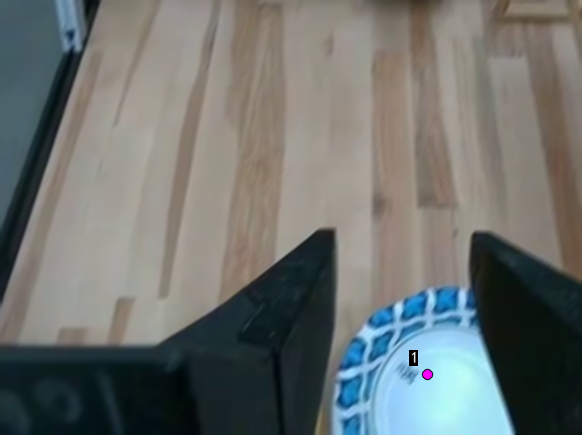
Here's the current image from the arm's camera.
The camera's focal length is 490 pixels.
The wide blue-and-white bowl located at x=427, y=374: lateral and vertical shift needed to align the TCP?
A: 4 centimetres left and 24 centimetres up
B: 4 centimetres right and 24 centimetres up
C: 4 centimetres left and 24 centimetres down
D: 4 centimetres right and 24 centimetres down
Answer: D
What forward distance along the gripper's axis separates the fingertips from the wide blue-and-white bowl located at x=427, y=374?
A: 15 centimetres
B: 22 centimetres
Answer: B
